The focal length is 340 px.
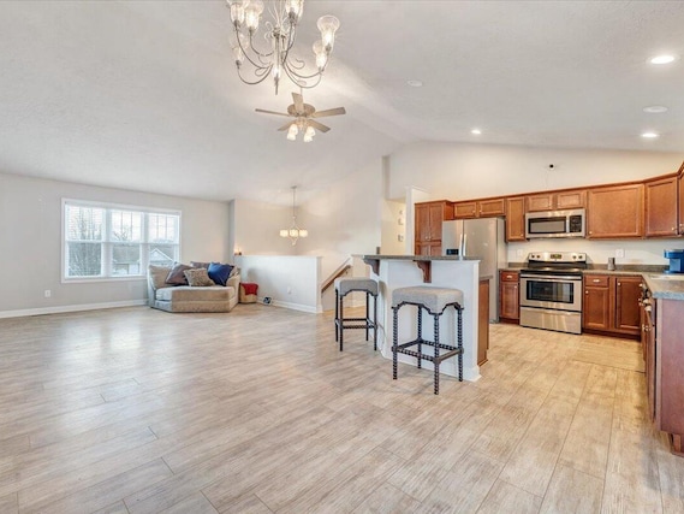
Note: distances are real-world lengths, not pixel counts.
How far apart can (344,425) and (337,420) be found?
8 cm

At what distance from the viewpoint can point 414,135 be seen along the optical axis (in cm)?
649

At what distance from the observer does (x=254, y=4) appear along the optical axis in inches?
87.1

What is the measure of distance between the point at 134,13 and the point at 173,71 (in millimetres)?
861

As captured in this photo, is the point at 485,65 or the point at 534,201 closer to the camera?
the point at 485,65

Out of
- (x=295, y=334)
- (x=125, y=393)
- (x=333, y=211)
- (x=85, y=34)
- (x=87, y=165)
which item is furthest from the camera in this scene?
(x=333, y=211)

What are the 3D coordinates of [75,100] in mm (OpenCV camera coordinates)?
(-3374, -1973, 4109)

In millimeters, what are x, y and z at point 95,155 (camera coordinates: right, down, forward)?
(-4020, -1645, 5317)

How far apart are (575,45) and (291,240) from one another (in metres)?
7.76

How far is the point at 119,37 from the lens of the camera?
344 cm

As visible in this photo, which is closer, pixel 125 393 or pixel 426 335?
pixel 125 393

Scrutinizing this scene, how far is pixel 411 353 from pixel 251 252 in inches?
255

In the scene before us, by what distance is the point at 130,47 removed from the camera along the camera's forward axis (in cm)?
358

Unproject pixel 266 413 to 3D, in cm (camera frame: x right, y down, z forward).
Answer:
(-53, 108, 232)

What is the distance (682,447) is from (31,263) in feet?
27.0

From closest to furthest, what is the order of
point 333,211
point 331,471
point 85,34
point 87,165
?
point 331,471 < point 85,34 < point 87,165 < point 333,211

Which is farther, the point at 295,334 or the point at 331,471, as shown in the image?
the point at 295,334

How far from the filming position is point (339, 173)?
8.14 metres

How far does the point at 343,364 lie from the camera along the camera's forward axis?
341 centimetres

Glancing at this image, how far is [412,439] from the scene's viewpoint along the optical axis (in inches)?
80.3

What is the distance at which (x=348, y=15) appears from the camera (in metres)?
2.56

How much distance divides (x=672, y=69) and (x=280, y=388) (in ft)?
12.1

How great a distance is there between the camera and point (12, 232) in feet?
17.9
